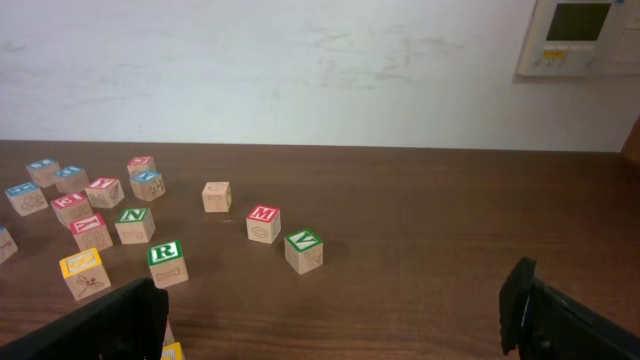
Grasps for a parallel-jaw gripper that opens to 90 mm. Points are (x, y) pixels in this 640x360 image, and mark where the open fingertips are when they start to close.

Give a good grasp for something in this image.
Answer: [[265, 259], [341, 256]]

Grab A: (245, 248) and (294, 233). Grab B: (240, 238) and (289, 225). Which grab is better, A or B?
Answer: B

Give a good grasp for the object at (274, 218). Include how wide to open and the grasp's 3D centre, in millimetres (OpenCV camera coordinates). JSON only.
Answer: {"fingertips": [[241, 224], [288, 238]], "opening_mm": 64, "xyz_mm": [-63, 61, 386]}

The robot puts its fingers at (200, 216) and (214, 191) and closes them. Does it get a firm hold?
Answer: Yes

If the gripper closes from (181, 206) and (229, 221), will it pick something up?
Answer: No

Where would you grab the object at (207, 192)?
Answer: [[199, 203], [238, 202]]

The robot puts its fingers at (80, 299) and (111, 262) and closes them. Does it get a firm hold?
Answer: Yes

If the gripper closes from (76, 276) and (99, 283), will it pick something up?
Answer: No

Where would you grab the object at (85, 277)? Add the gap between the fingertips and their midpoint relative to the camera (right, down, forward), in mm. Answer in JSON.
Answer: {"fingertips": [[56, 293], [118, 267]], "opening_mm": 52, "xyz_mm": [-224, 99, 316]}

